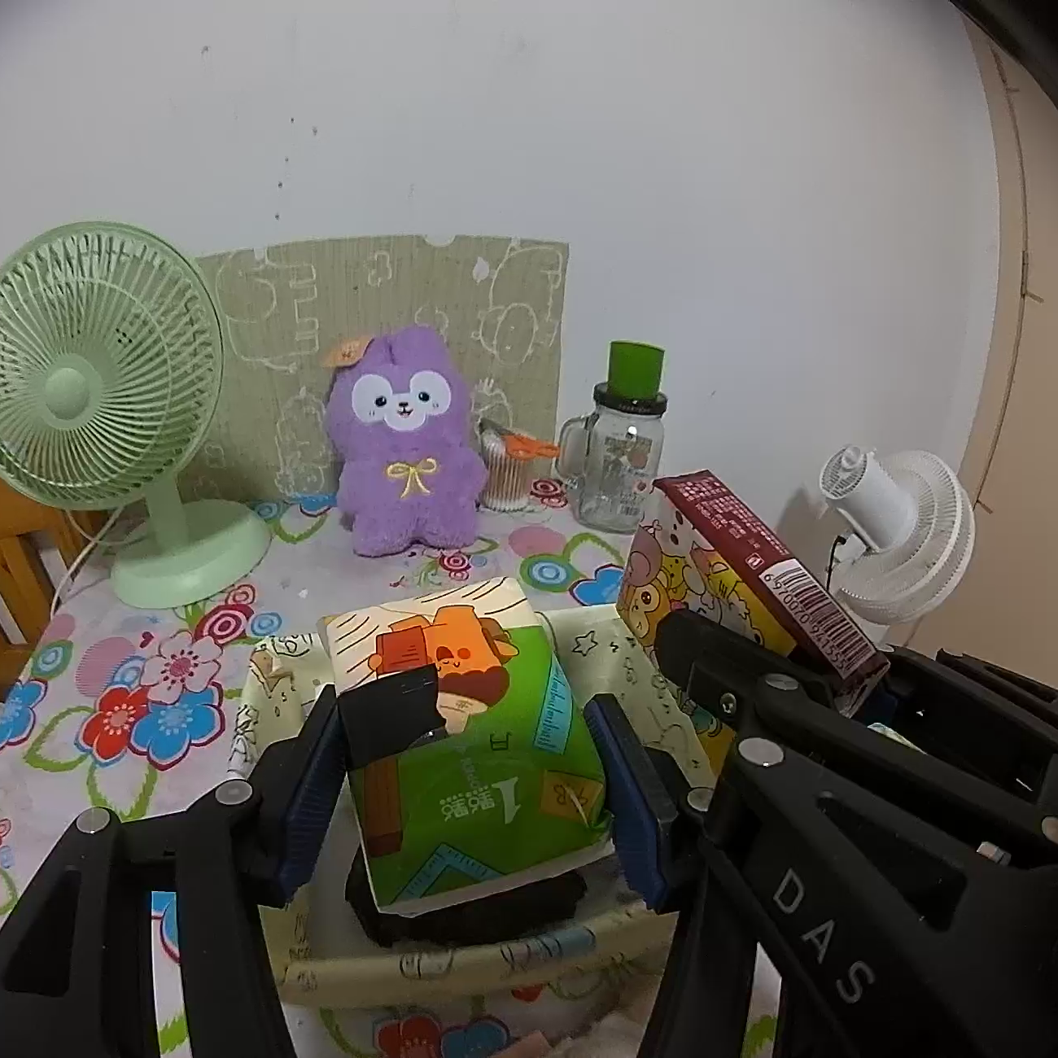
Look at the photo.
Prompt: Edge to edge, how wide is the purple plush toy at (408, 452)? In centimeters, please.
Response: About 13.2 cm.

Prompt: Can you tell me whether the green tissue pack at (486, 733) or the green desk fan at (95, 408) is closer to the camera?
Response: That's the green tissue pack.

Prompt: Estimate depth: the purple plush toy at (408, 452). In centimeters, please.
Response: 42.9 cm or so.

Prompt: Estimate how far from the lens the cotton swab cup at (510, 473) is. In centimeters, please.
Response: 50.6 cm from the camera.

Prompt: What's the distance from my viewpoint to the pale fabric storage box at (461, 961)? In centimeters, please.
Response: The pale fabric storage box at (461, 961) sits about 11.0 cm away.

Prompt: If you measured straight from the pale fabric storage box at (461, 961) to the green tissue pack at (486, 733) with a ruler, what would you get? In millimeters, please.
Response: approx 79 mm

